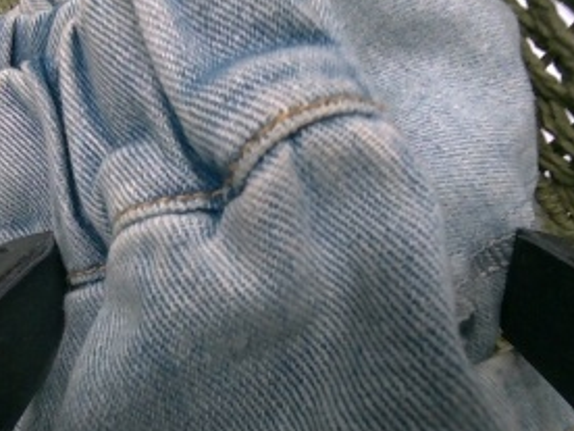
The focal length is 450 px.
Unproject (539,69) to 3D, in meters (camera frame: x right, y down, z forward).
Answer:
(0.070, -0.041, 0.135)

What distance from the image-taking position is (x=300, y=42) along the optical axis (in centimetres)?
6.4

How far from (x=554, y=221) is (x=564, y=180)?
14mm

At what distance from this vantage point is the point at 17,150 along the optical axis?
0.08 meters

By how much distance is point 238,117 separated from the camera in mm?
60

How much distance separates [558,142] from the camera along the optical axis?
5.50 inches

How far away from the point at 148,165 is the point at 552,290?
67 mm

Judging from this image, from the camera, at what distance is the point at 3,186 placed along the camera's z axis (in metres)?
0.08

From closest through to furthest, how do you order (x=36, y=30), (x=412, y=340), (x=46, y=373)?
1. (x=412, y=340)
2. (x=46, y=373)
3. (x=36, y=30)

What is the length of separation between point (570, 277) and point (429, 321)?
3.6 cm

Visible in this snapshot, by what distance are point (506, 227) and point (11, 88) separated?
0.10 metres

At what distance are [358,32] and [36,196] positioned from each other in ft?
0.22

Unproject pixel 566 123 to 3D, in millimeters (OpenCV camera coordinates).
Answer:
(77, -26, 135)

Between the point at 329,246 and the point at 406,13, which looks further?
the point at 406,13

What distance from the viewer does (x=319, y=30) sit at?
62mm

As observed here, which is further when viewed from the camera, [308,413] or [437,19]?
[437,19]

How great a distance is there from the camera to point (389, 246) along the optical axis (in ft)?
0.18

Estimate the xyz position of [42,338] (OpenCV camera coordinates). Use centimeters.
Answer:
(-4.1, 2.1, 7.2)

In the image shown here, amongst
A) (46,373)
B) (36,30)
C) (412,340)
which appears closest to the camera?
(412,340)

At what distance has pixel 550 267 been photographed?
0.08 meters

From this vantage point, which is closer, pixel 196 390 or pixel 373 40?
pixel 196 390

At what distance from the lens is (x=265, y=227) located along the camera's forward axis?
0.06 meters
